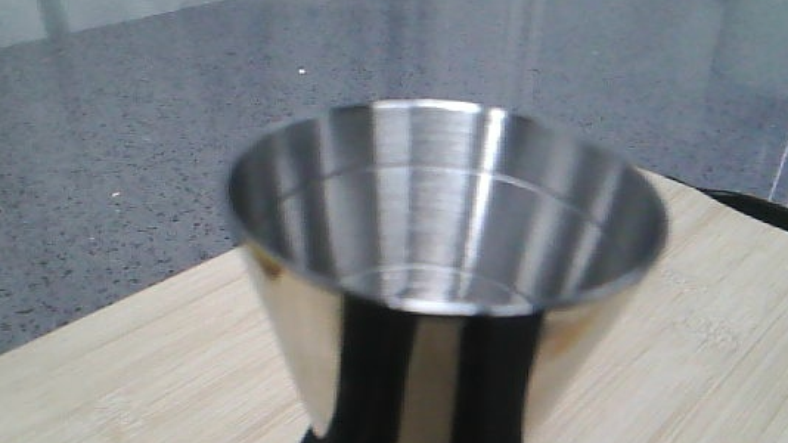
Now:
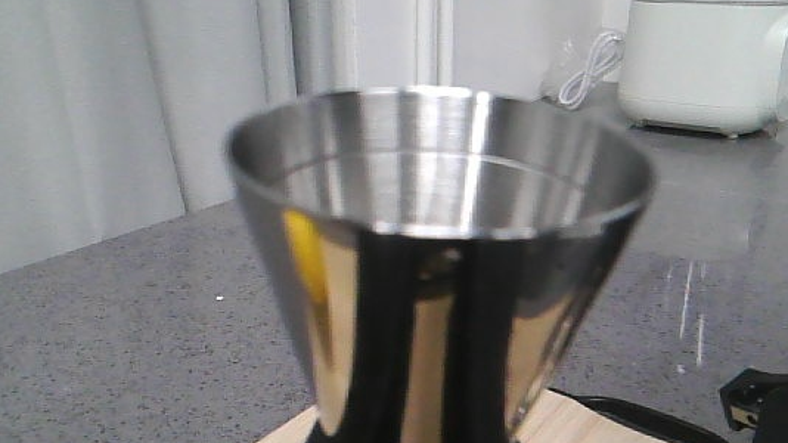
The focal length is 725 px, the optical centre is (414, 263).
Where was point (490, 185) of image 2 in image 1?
moved
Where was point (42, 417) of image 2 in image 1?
[122, 161]
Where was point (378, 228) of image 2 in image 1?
moved
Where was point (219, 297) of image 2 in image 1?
[301, 70]
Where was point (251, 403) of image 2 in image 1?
hidden
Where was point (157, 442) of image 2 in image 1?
hidden
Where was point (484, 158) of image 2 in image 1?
moved
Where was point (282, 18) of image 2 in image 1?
out of view
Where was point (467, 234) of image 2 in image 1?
moved
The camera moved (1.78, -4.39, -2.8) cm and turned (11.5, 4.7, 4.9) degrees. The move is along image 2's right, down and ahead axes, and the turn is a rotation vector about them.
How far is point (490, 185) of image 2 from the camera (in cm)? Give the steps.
In image 1: it moved, so can't triangulate
Depth by eye: about 10.9 cm
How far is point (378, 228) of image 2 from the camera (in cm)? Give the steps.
In image 1: it moved, so can't triangulate
Depth by eye: about 6.0 cm
